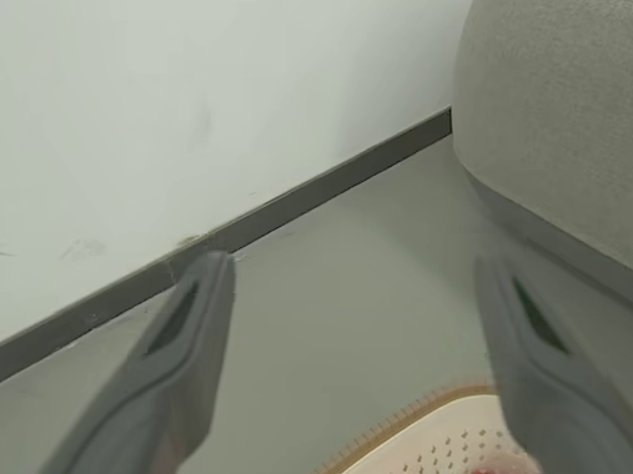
> The spot at [438, 197] to the spot at [88, 298], how far? (in m) Roughly is fine. Reply in plain English.
Roughly 0.48 m.
> Which sits in front relative to the camera, the spot at [531, 9] or the spot at [438, 197]? Reply in plain English.
I'd say the spot at [531, 9].
> Let me know the depth of the spot at [391, 392]. (in m) Roughly is fine. Reply in plain English.
The depth is 0.63 m.
> For this image, determine the depth of the spot at [88, 298]. (in m) Roughly is fine. Reply in plain English.
I'd estimate 0.75 m.
> If you measured from the camera, would the spot at [254, 266] or the spot at [472, 164] be closer? Reply in plain English.
The spot at [472, 164], by the look of it.
> Need depth of the spot at [568, 303] from the camera. (in m) Roughly is fine. Reply in plain English.
Depth: 0.66 m.
> how far is the spot at [472, 164] from the spot at [568, 303] in real life
(in m) Roughly is fine. Reply in plain English.
About 0.19 m.
